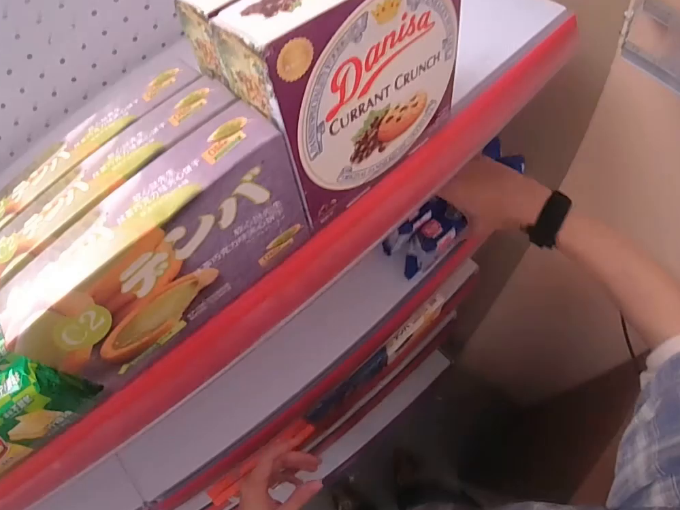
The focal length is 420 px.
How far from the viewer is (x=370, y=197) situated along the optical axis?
255mm

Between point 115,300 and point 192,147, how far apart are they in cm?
7.2

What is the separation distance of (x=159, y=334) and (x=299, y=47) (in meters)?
0.15

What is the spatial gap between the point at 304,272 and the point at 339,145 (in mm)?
83

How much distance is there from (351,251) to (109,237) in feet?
0.51

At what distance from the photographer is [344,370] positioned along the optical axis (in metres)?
0.54

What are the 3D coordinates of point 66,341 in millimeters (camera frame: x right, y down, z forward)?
(-112, 40, 146)

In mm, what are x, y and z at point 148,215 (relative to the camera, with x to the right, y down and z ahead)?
(-71, -13, 145)

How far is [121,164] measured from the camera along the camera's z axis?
15.9 cm

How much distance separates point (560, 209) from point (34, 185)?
1.460 feet

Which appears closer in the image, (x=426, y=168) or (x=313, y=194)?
(x=313, y=194)

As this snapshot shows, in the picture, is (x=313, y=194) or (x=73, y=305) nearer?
(x=73, y=305)

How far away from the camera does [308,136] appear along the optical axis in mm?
179

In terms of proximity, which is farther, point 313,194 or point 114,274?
point 313,194

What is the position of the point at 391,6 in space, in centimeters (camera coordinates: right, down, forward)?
(2.4, -10.4, 15.5)

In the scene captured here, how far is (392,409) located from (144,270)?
56.77 inches

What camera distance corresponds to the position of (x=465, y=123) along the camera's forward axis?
27.8cm

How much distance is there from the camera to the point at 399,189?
0.27 m

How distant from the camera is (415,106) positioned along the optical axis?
0.741 feet

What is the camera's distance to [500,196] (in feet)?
1.43

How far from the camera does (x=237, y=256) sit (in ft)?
0.66

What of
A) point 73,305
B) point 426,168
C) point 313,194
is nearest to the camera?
point 73,305

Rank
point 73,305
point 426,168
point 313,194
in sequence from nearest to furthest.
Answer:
point 73,305 < point 313,194 < point 426,168
